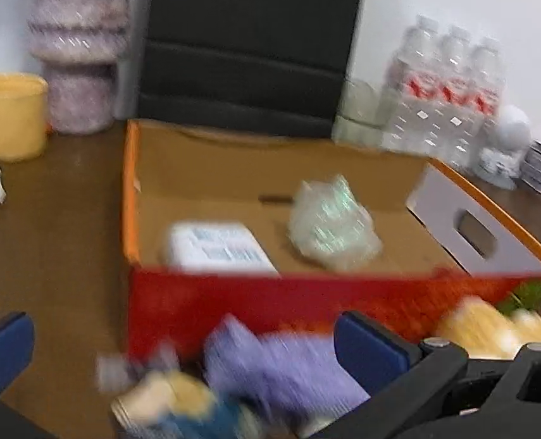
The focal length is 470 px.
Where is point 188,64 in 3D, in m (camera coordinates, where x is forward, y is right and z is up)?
(0.537, -0.094, 0.185)

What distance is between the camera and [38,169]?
0.453 meters

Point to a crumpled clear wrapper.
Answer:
[333,221]

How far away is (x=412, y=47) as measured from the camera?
0.658 metres

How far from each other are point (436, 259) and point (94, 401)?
0.351 m

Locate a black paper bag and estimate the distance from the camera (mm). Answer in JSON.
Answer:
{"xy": [250, 22], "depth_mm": 528}

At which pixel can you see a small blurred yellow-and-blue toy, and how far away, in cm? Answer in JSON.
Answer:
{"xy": [180, 405], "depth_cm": 21.5}

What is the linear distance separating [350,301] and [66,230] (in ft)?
0.777

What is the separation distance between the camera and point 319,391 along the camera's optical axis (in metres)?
0.214

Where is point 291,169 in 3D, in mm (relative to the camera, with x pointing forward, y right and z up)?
(476, 21, 50)

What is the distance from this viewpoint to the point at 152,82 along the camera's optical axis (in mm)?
538

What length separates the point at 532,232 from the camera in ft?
1.958

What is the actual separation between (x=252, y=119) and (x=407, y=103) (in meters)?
0.253

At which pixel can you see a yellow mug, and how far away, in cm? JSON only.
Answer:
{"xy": [3, 117], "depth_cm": 42.8}

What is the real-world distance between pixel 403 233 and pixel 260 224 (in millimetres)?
160

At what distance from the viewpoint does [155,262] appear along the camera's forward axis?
35.5cm

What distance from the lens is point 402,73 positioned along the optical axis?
66.8 centimetres

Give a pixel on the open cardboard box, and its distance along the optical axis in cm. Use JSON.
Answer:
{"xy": [339, 294], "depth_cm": 26.6}

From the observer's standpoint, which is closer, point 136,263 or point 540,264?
point 136,263

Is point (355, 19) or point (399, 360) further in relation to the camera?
point (355, 19)

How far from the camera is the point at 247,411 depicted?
0.717ft

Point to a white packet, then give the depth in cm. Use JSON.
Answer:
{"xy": [219, 247], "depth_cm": 30.9}

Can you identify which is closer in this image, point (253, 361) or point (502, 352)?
point (253, 361)
